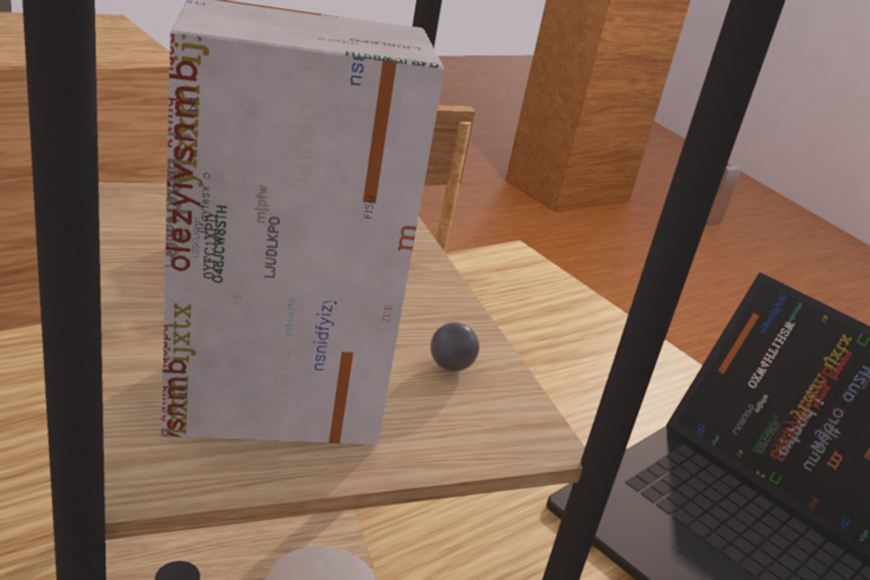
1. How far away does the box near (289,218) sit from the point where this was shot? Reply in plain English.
Seen from the camera, the box near (289,218) lies at a depth of 323 mm.
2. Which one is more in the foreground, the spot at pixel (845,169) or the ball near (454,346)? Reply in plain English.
Of the ball near (454,346) and the spot at pixel (845,169), the one nearer the lens is the ball near (454,346).
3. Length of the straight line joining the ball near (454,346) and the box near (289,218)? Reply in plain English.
The 3D distance between the ball near (454,346) and the box near (289,218) comes to 137 mm.
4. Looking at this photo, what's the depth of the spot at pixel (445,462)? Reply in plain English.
In this image, the depth of the spot at pixel (445,462) is roughly 383 mm.
